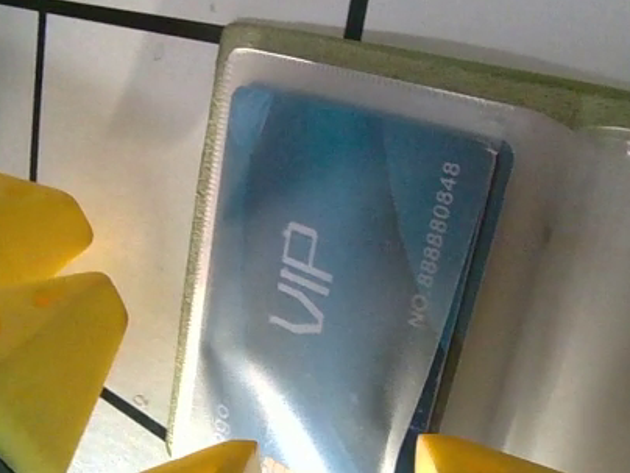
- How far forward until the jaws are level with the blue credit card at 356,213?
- 2.8 centimeters
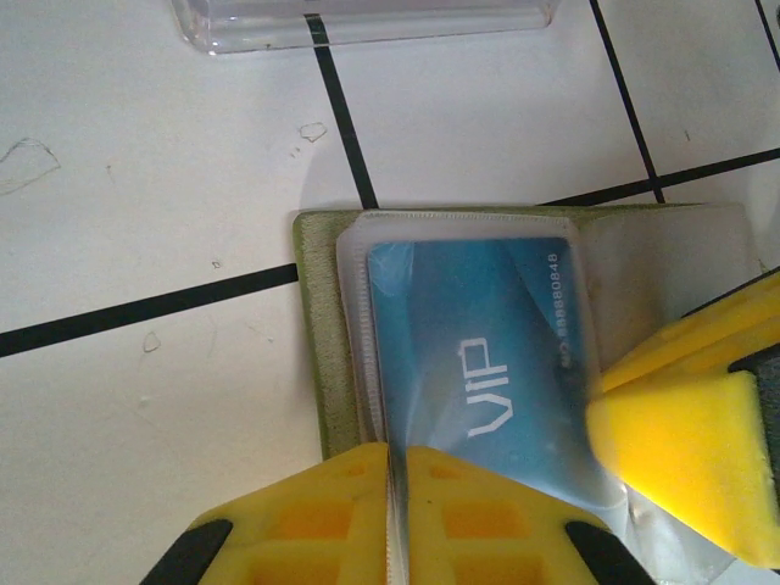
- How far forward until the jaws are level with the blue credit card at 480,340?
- 2.3 centimeters
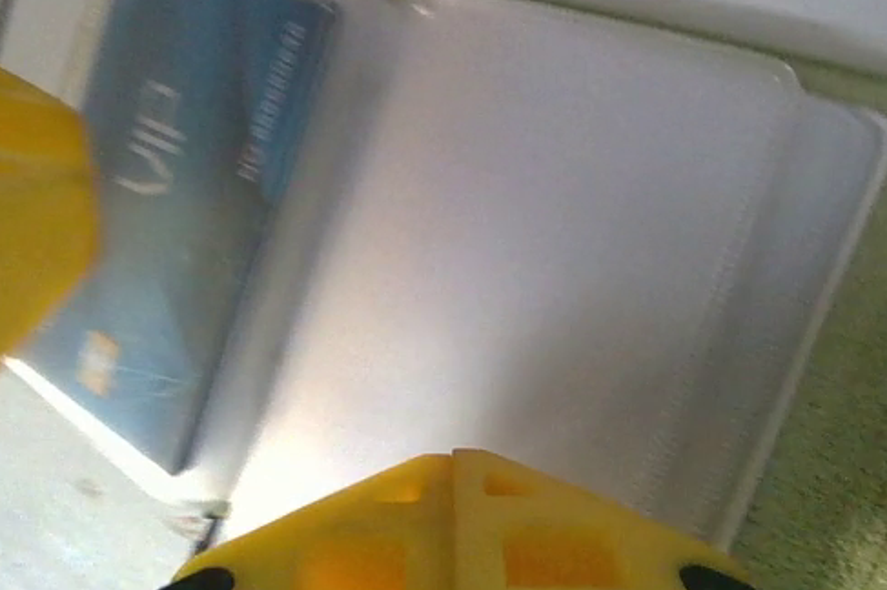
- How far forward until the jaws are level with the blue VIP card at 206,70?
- 5.8 centimeters
